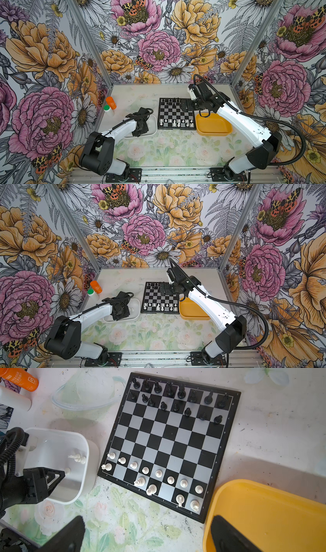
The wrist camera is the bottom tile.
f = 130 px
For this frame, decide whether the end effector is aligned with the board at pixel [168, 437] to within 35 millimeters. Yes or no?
no
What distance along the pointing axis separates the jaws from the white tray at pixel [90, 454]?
223 millimeters
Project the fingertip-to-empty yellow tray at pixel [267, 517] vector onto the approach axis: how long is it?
114 millimeters
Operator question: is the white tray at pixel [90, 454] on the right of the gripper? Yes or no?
no
